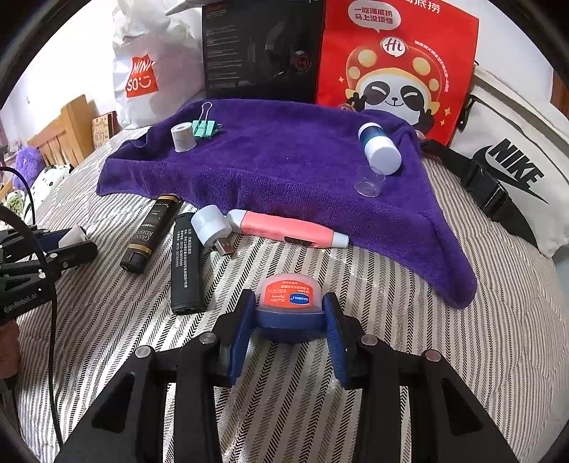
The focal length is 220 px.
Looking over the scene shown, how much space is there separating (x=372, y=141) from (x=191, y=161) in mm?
201

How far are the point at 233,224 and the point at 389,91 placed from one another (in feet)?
0.94

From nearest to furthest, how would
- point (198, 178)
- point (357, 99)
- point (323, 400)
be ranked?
point (323, 400) → point (198, 178) → point (357, 99)

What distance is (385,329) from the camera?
11.5 cm

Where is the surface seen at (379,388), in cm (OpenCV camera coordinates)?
(2.7, 4.4, 5.1)

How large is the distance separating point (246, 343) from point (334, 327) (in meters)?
0.04

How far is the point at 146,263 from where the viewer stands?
13.6 centimetres

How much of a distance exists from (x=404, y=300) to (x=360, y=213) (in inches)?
2.55

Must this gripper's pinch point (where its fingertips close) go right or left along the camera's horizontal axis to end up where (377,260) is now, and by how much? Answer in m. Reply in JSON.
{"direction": "right", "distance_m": 0.062}

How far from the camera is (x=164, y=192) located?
0.17 meters

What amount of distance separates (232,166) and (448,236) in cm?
20.3

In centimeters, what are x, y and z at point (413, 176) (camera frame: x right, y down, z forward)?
(11.8, -6.2, 17.6)

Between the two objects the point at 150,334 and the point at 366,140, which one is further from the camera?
the point at 366,140

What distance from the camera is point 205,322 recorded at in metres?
0.12

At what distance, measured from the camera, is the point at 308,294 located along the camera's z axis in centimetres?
11.1

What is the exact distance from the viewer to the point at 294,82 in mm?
283

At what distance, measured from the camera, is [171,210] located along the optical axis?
0.17 meters

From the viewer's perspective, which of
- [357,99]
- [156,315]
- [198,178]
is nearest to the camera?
[156,315]

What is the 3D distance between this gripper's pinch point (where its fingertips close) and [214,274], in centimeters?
5.3

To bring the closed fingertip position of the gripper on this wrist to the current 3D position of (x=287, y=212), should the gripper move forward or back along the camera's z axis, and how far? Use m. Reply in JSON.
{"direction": "forward", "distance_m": 0.021}

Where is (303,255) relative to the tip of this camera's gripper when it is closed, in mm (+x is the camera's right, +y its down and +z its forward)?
(9, -28, 19)

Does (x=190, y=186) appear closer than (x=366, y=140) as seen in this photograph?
Yes

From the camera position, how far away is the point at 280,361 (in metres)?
0.10

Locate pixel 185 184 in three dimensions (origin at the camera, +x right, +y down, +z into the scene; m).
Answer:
(-0.084, -0.047, 0.158)

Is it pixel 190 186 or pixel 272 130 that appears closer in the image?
pixel 190 186

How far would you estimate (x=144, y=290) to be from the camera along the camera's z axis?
12.4cm
